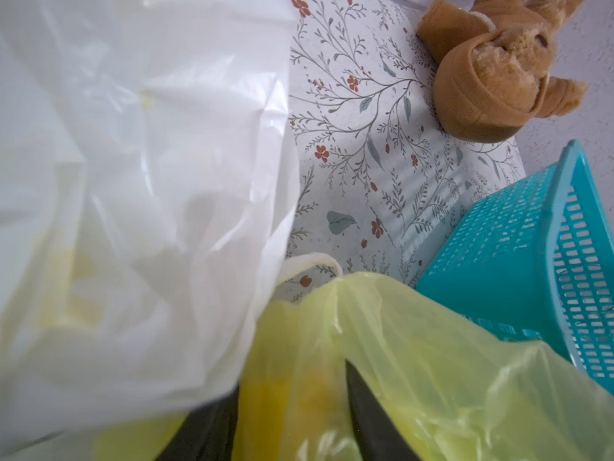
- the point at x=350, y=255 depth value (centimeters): 20
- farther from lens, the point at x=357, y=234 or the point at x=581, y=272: point at x=581, y=272
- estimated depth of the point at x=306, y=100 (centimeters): 20
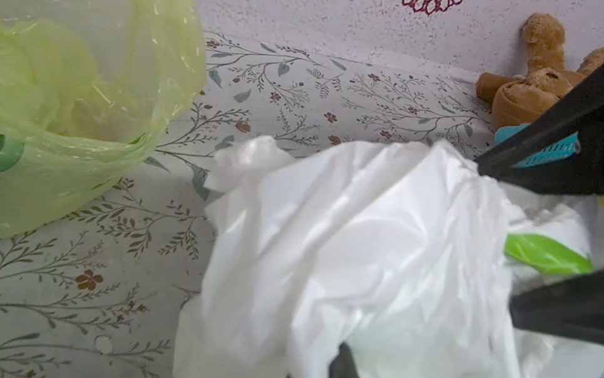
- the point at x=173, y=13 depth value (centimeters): 23
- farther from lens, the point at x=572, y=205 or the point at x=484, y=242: point at x=572, y=205
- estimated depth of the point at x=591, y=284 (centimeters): 13
